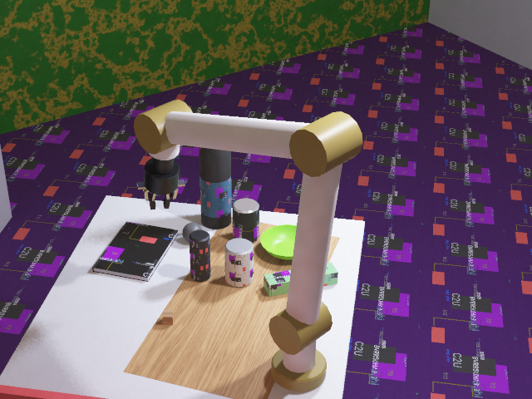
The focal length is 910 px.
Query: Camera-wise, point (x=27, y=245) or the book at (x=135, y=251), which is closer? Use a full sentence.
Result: Comparing point (x=27, y=245) and the book at (x=135, y=251), the smaller distance from the camera belongs to the book at (x=135, y=251).
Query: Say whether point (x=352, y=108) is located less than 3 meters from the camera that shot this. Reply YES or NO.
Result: NO
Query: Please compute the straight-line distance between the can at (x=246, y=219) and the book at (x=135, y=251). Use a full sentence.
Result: In the real scene, the can at (x=246, y=219) and the book at (x=135, y=251) are separated by 0.31 meters, point to point.
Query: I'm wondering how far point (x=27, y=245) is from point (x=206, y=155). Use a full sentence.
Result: distance from point (x=206, y=155) to point (x=27, y=245) is roughly 1.81 meters
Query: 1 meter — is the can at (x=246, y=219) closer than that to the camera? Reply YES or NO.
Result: NO
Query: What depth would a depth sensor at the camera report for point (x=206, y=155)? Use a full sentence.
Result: From the lens, point (x=206, y=155) is about 2.48 meters away.
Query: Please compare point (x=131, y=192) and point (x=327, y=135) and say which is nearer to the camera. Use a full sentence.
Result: Of point (x=131, y=192) and point (x=327, y=135), the one in front from the camera's view is point (x=327, y=135).
